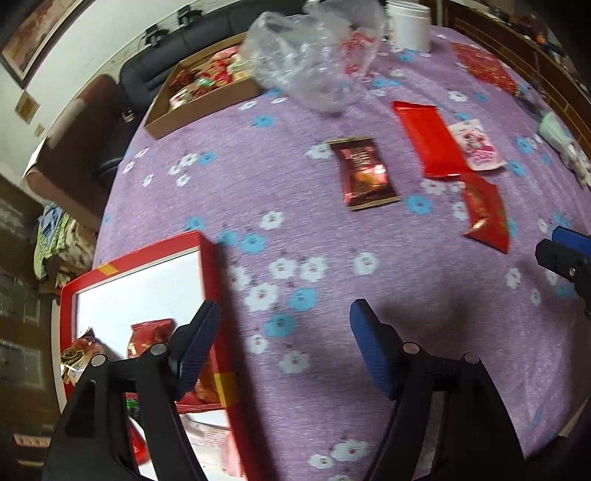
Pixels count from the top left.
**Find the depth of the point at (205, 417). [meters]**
It's 0.136 m away.

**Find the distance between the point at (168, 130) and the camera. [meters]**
Close to 0.306 m.

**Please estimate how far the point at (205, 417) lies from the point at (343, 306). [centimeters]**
14.4 cm

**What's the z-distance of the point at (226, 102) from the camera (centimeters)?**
I'd estimate 28.3 cm.

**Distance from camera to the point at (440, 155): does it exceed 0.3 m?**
No.

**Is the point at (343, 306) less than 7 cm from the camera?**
No.

